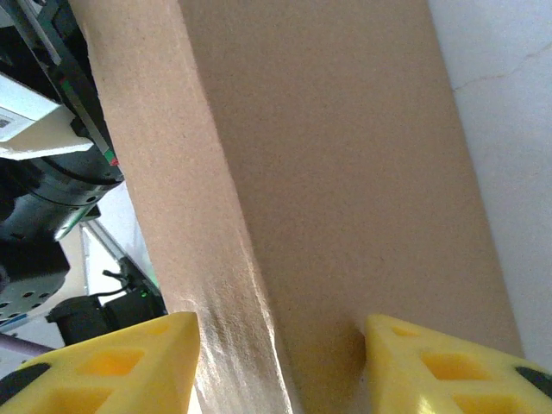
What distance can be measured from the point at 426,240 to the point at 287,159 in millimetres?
75

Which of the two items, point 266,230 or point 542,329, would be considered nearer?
point 266,230

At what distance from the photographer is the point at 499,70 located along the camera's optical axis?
0.537 ft

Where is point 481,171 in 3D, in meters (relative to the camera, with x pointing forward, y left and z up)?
(0.179, -0.110, 0.019)

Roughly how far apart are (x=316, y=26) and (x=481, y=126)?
0.122 m

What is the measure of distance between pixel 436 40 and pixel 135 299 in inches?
19.54

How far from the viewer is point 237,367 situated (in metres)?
0.090

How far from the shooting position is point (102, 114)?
0.128 m

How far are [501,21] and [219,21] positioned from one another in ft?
0.502

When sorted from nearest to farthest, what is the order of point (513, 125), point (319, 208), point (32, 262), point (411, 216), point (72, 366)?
1. point (72, 366)
2. point (319, 208)
3. point (411, 216)
4. point (513, 125)
5. point (32, 262)

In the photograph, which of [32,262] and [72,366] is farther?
[32,262]

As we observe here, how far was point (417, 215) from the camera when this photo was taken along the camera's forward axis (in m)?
0.128

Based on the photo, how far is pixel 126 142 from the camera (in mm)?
112

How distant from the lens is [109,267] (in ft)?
2.163

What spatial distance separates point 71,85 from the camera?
131 millimetres

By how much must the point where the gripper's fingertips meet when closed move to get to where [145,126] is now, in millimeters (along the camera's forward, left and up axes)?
(2, 38, 57)

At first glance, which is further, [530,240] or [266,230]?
[530,240]

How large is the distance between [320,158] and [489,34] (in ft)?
0.449

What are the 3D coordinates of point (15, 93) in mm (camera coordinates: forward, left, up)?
(103, 79, 35)

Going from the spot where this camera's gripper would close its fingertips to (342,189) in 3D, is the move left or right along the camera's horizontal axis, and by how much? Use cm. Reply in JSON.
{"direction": "right", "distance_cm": 1.8}

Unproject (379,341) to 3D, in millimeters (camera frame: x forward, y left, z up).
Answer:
(77, -24, -30)

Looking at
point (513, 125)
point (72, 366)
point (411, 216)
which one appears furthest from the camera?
point (513, 125)

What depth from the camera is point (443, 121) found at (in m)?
0.164

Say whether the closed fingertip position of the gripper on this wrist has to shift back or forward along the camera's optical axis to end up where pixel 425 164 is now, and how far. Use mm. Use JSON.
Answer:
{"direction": "forward", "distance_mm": 49}

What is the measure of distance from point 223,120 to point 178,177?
24 mm

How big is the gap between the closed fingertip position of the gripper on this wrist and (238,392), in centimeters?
2.2

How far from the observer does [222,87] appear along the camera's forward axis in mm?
72
